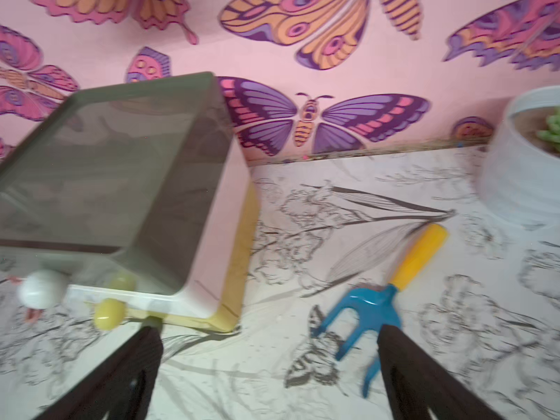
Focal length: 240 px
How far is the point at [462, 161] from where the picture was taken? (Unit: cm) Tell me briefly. Estimated at 39.5 centimetres.
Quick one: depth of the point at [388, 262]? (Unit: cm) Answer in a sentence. That's 32.6 centimetres.
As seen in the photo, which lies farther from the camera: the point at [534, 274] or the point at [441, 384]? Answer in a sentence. That would be the point at [534, 274].
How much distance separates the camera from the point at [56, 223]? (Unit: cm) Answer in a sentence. It's 16.3 centimetres away.
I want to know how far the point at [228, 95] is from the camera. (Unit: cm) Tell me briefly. Close to 39.8 centimetres.
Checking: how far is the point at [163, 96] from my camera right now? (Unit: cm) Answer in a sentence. It's about 23.7 centimetres away.
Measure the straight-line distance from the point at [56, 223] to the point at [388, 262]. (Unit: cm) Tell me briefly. Approximately 35.2 centimetres.
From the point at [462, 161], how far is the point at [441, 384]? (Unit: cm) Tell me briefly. Best guess: 42.8 centimetres.
